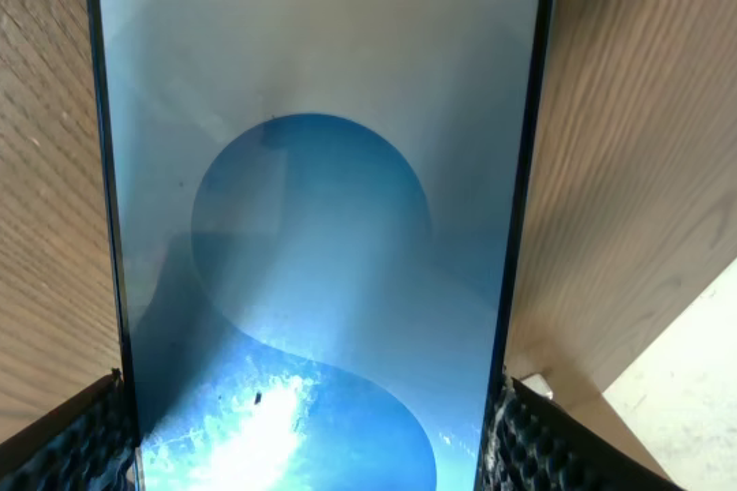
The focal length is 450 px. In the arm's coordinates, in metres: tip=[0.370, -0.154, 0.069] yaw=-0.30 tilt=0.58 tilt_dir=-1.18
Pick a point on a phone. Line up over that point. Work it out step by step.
Phone: at (317, 123)
Where the gripper would land: (308, 402)
Offset right in the image: about 0.011 m
Offset up in the image: about 0.052 m
Image right, in the arm's axes = (cos(yaw), sin(yaw)) = (cos(-0.30), sin(-0.30)) = (0.955, -0.296)
Image up, in the arm's axes = (-sin(yaw), cos(yaw)) = (0.296, 0.955)
Move = offset right * image right + offset up * image up = 0.011 * (0.955, -0.296) + 0.052 * (0.296, 0.955) = (0.026, 0.046) m
Goal = tip + move = (0.370, -0.154) + (0.026, 0.046) = (0.396, -0.108) m
Distance to move = sqrt(0.026^2 + 0.046^2) = 0.053 m
Lined up to begin with (within 0.02 m)? 0.053 >= 0.02, so no
